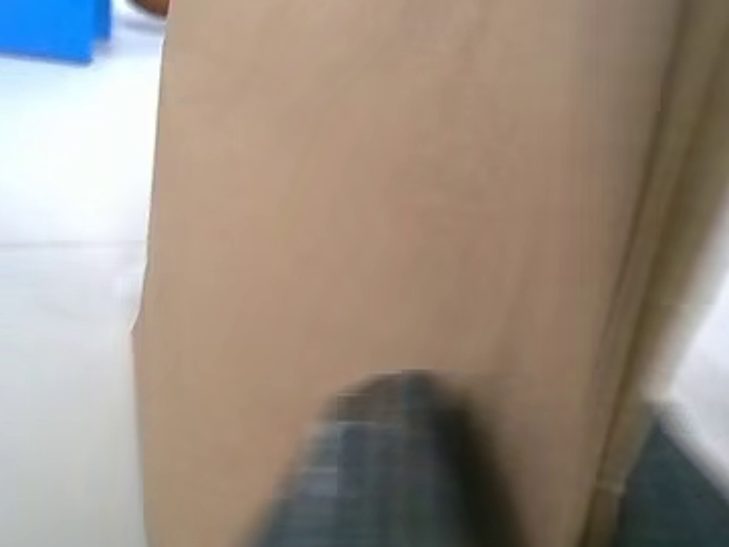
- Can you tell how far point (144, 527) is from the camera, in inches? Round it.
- Its depth is about 7 inches.
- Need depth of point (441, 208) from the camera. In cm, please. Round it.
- It's roughly 9 centimeters from the lens.
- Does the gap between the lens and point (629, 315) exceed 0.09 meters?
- no
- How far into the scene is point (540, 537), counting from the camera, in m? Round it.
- It's 0.06 meters away.
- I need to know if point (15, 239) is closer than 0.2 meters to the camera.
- no
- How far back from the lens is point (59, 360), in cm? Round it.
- Looks like 23 centimeters.
